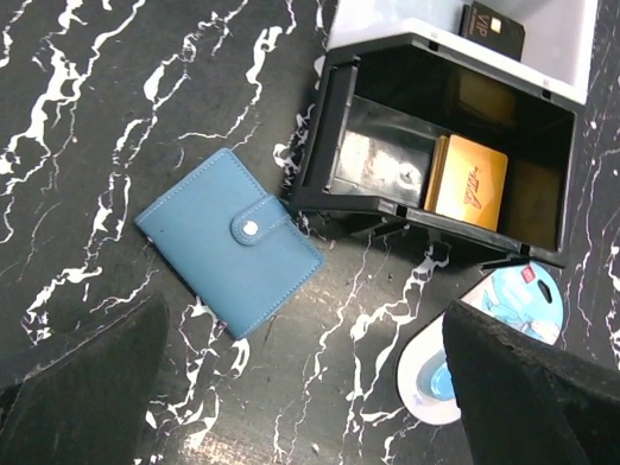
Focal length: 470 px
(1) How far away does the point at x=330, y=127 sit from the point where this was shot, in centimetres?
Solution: Roughly 31.7 cm from the viewpoint.
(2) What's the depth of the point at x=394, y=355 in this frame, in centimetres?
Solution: It's about 34.3 cm away.
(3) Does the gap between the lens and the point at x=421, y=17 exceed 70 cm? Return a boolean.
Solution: false
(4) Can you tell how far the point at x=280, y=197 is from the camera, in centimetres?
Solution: Somewhere near 33.8 cm.
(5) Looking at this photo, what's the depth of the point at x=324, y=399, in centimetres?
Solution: Depth: 32.3 cm.
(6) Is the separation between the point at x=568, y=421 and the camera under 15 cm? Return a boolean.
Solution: true
